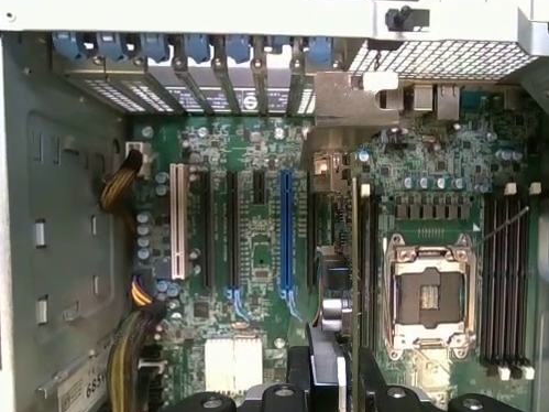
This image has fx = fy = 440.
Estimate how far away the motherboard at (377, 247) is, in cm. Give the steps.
True size ≈ 31.2 cm
Edges: (136, 243), (531, 251)
Size in the image = sqrt((531 - 136)^2 + (251 - 243)^2) = 395 px
Distance = focal length * true size / size in the image = 440 * 31.2 / 395 = 34.8 cm
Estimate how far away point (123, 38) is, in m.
0.208
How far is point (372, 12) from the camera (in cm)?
18.6
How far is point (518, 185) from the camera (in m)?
0.348
